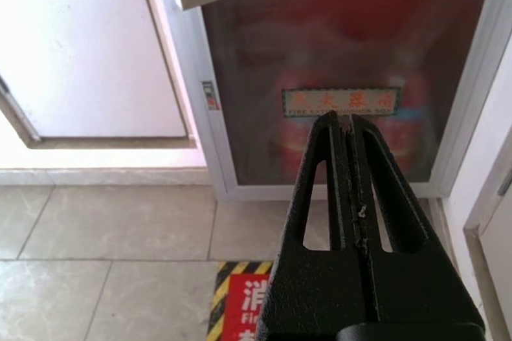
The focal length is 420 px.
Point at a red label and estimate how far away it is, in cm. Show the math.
Pixel: (340, 101)
Endpoints: (282, 103), (399, 101)
Apparent size = sqrt((399 - 282)^2 + (103 - 101)^2) = 117 px
Real size ≈ 28.3 cm
Distance from the camera = focal length * real size / apparent size = 420 * 28.3 / 117 = 101.6 cm
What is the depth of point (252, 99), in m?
1.012
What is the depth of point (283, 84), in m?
0.979
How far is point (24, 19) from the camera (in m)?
1.096
